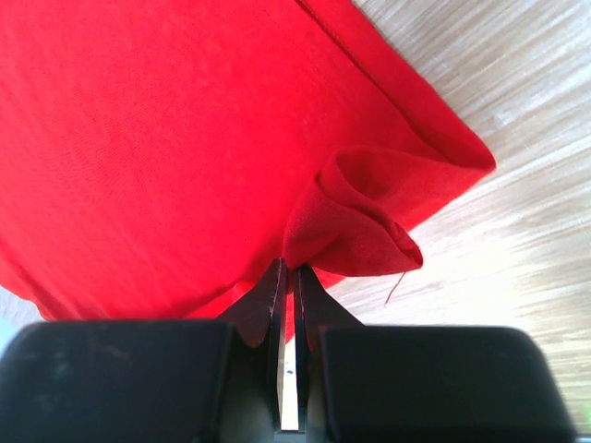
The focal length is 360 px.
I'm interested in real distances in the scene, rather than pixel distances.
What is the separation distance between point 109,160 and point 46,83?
0.062 metres

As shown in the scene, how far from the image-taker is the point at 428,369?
32mm

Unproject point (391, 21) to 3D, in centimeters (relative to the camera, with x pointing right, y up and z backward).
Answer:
(3.5, 7.4, -13.3)

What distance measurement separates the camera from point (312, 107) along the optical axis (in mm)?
166

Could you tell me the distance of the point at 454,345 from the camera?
0.109 ft

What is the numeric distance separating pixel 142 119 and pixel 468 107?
0.594 feet

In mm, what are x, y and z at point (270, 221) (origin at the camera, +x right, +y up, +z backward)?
(-16, -1, -221)

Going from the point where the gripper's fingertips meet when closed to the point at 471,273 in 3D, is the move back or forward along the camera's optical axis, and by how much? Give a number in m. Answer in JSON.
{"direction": "forward", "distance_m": 0.030}

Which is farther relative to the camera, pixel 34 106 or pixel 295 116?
pixel 34 106

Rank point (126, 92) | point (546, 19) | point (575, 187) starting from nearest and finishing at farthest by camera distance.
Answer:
point (546, 19)
point (575, 187)
point (126, 92)

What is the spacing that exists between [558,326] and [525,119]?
0.107m

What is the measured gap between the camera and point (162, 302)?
1.169 ft

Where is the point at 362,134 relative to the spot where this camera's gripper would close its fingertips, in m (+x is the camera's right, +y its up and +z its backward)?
(0.032, 0.057, -0.013)

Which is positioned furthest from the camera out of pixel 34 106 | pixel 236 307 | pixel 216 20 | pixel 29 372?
pixel 34 106

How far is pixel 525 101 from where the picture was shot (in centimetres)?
12.8

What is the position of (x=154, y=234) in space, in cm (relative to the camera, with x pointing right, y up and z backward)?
(-11.4, -1.1, -28.9)

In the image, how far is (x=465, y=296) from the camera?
0.189 metres

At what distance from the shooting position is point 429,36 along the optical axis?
0.130 m

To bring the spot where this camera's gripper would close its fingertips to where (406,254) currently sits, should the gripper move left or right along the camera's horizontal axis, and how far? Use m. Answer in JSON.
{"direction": "right", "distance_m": 0.047}

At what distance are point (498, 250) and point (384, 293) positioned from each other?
0.070 m

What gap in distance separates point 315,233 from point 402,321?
11.4cm

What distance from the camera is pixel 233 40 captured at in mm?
163

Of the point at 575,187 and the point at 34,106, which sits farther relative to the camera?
the point at 34,106

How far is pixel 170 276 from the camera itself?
318mm

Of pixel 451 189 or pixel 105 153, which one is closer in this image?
pixel 451 189

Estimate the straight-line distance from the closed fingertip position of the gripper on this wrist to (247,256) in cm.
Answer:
10.7

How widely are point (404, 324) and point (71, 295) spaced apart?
43.3 centimetres
